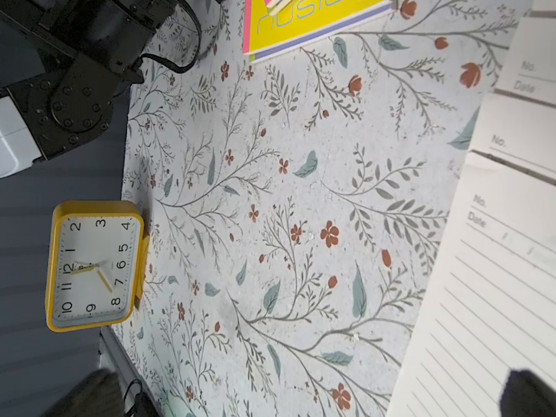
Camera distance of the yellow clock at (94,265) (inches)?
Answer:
approximately 19.5 in
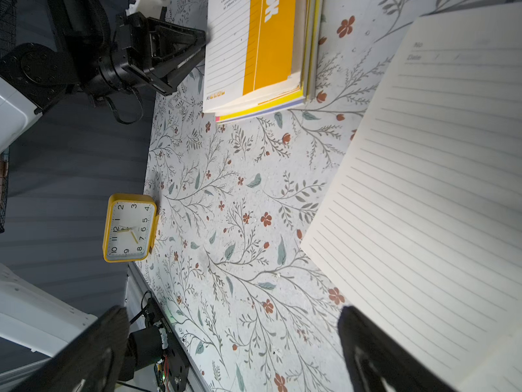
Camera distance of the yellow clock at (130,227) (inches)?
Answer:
approximately 20.1 in
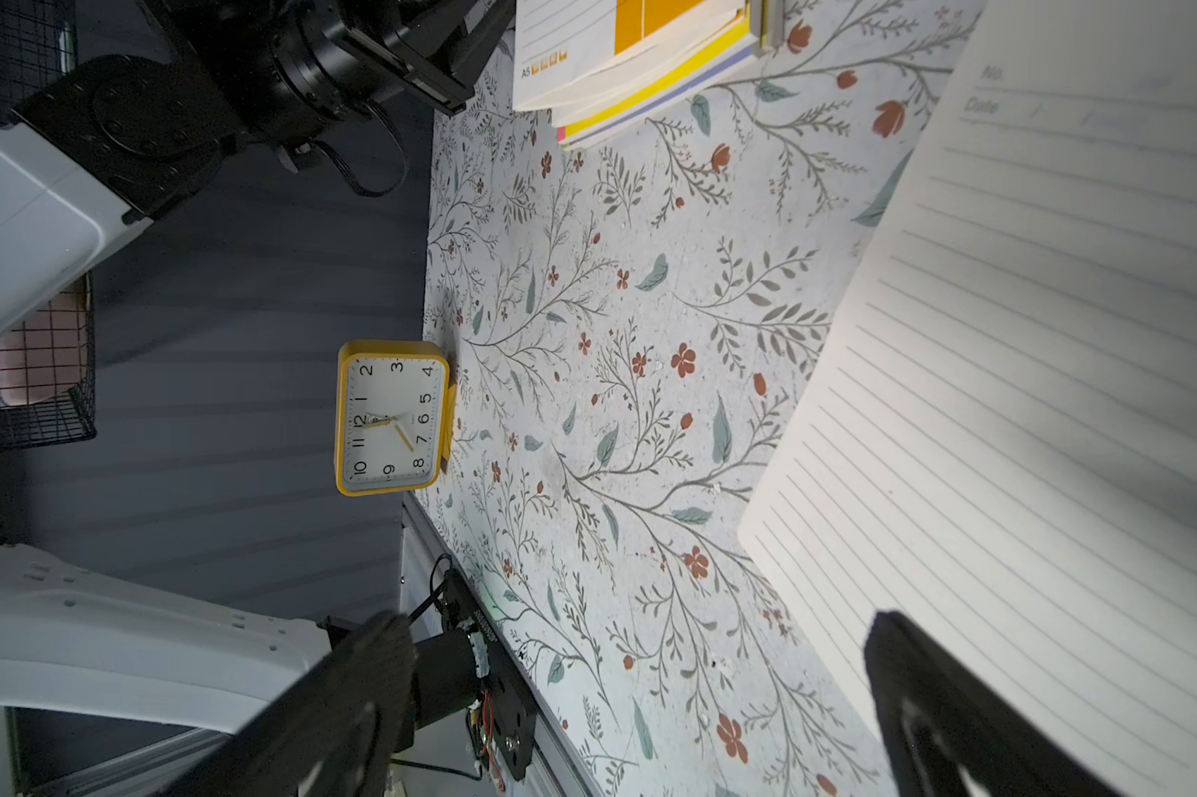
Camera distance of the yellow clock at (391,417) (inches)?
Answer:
approximately 19.1 in
